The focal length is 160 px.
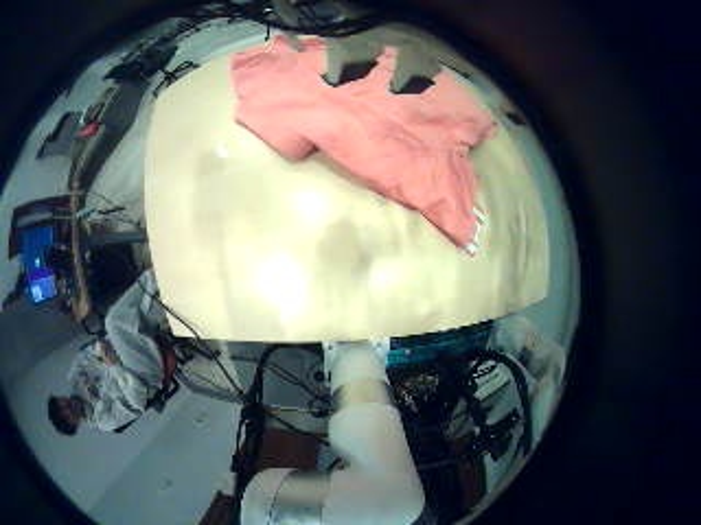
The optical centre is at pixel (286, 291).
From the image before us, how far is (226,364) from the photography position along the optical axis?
1.36 m

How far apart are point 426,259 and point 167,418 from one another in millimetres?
2196

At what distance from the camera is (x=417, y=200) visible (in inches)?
6.44

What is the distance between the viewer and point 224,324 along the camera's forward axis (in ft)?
1.03

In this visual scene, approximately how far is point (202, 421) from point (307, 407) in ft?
4.34

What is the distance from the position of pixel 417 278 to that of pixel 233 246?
0.994 feet

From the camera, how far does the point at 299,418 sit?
1041 mm

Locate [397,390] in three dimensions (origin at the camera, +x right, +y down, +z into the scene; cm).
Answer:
(30.1, 27.0, 34.6)

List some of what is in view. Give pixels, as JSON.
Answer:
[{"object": "shirt", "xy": [373, 121]}]

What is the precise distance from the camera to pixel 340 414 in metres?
0.16

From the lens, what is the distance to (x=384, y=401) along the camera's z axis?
0.503 ft

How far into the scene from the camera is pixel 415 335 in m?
0.28

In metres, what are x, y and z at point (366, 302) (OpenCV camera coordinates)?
(0.126, 0.019, 0.242)

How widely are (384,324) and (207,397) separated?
1.93 m

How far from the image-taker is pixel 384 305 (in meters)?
0.24

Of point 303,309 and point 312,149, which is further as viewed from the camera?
point 303,309

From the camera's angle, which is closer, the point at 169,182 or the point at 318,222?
the point at 318,222
